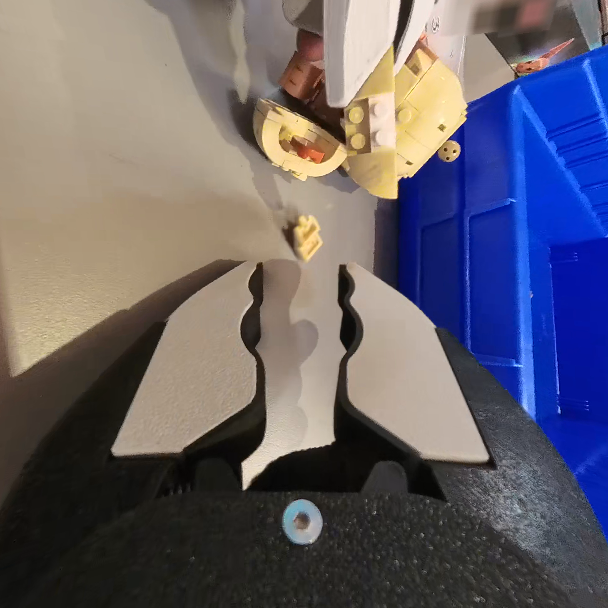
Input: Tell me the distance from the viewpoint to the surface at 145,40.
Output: About 121 millimeters from the camera.
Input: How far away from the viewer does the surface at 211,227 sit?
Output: It's about 136 millimeters away.
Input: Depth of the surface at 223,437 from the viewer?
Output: Estimated at 68 millimeters.
